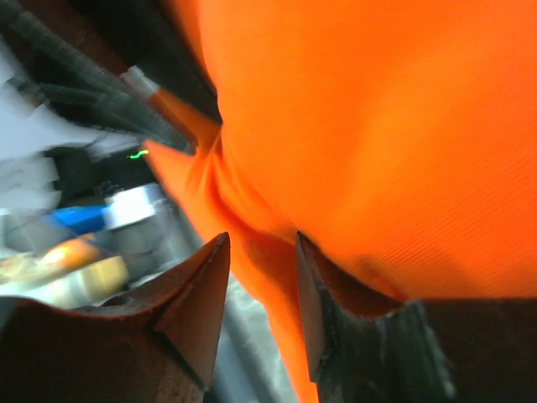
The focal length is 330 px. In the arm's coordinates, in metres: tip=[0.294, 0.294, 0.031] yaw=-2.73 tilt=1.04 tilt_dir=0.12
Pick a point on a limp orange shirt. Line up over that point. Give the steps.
Limp orange shirt: pixel (377, 134)
Where the gripper would land: (275, 235)
Gap right in the image ≈ 0.040 m
Gap up in the image ≈ 0.064 m
Image right, in the arm's axes = (cos(yaw), sin(yaw)) = (cos(-2.73), sin(-2.73)) = (-0.916, -0.400)
Image up, in the arm's axes = (-sin(yaw), cos(yaw)) = (0.400, -0.916)
Move = gap right · image right + gap up · image up = 0.040 · (-0.916, -0.400) + 0.064 · (0.400, -0.916) = (-0.011, -0.075) m
New position = tip + move = (0.294, 0.294) + (-0.011, -0.075) = (0.283, 0.219) m
Length of the move = √((-0.011)² + (-0.075)²) = 0.076 m
Lined up before moving (within 0.02 m)? 0.076 ≥ 0.02, so no
